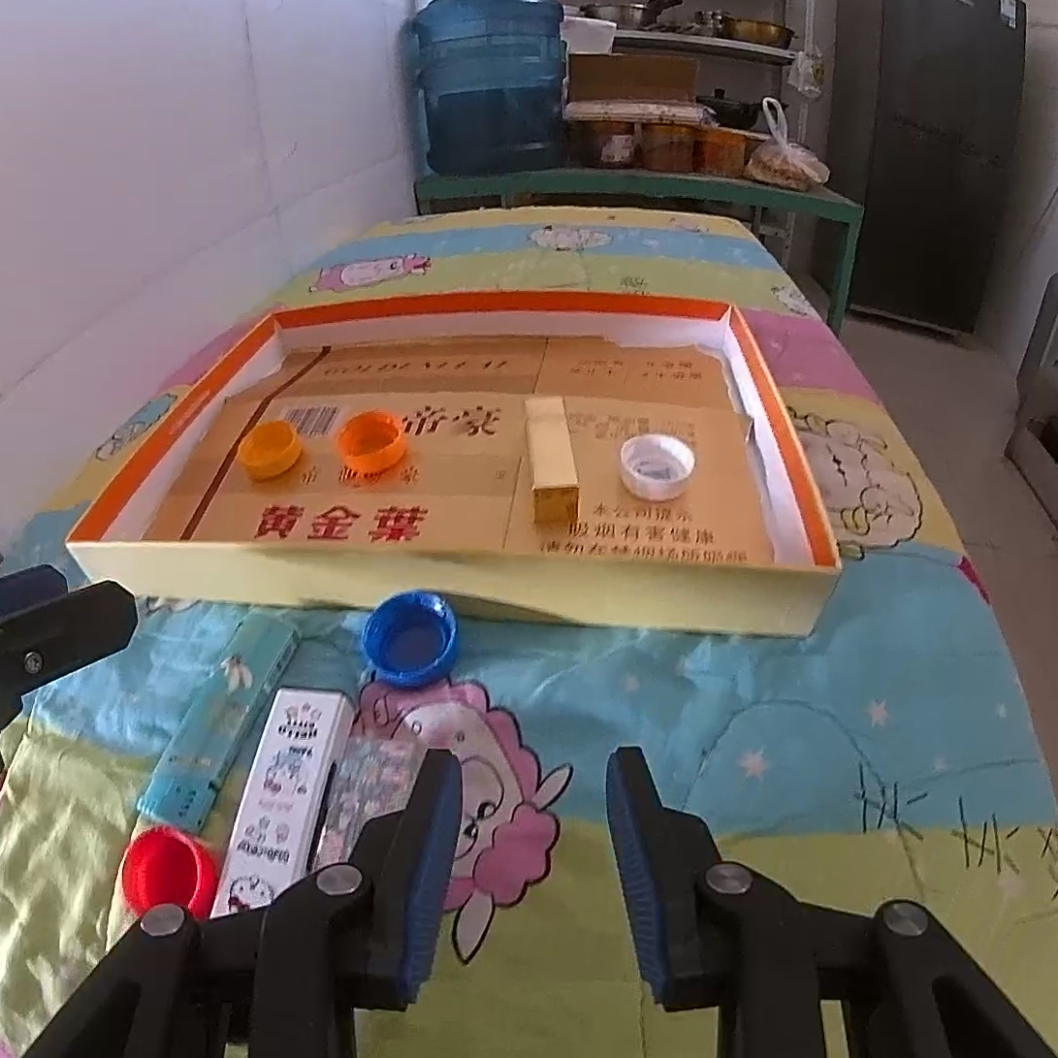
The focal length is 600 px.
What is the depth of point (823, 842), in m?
0.146
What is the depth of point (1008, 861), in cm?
13.1
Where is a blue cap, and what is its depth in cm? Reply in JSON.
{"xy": [410, 638], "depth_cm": 19.2}
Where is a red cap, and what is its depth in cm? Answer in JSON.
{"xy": [168, 868], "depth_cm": 13.9}
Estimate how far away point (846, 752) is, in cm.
16.4
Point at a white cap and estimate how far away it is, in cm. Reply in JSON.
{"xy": [657, 465], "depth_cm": 23.8}
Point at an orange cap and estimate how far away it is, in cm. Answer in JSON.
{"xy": [371, 441], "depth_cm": 26.0}
